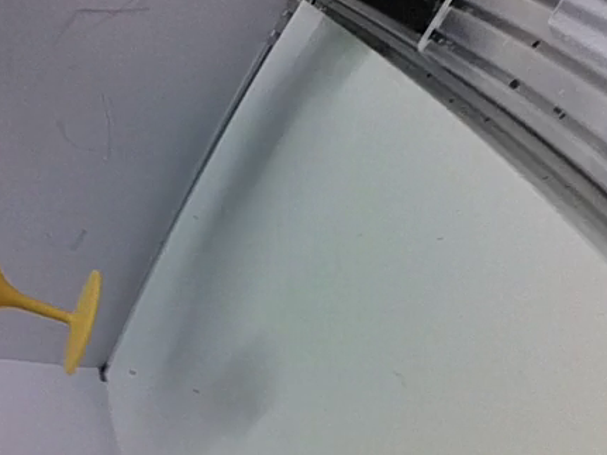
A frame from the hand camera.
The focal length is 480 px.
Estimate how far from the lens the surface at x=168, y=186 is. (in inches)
~25.9 inches
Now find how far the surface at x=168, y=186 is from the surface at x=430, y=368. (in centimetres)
~48.1 centimetres
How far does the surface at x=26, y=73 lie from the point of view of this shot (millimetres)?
~479 millimetres
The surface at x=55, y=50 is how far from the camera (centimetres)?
~47.9 centimetres
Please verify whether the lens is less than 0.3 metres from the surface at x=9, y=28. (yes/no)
no
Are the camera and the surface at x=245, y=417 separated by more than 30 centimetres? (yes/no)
yes
